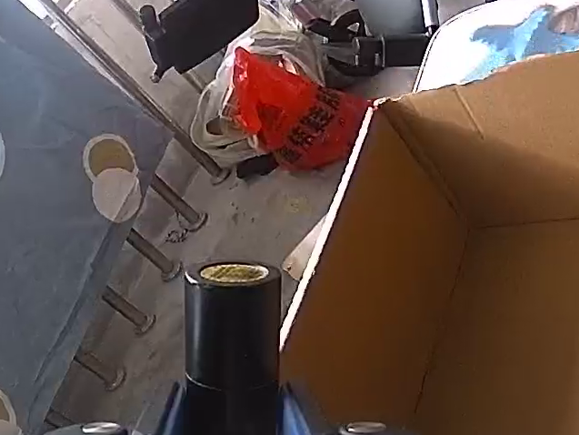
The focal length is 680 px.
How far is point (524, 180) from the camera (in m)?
0.35
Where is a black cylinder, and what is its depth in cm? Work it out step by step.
Position in the image: (230, 299)
Edge pixels: (184, 326), (279, 326)
Size in the image = 279 − 184 = 95 px
Physical size ≈ 1.8 cm
Depth = focal length × physical size ÷ size in the image = 680 × 1.8 ÷ 95 = 12.9 cm
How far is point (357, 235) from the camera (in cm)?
35.1
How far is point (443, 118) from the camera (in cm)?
34.5
